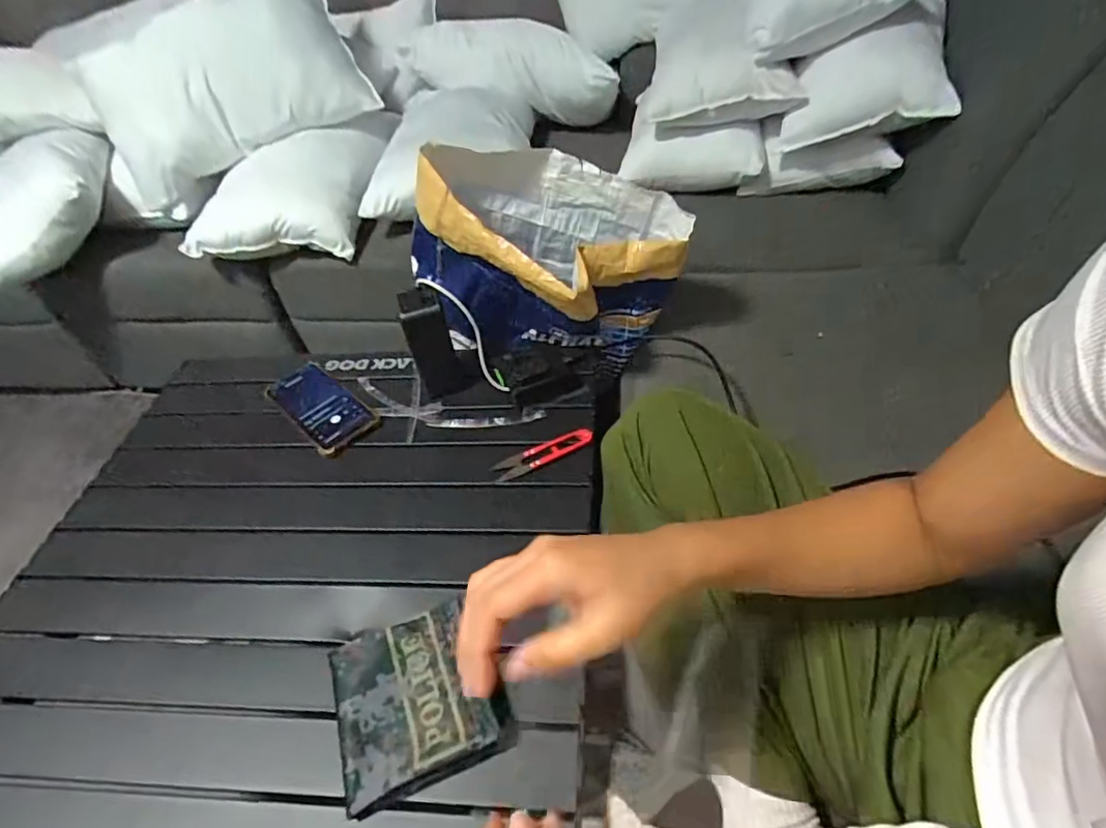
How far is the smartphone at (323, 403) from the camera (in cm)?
73.2
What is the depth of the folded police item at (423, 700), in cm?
46.8
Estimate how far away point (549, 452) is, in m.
0.644
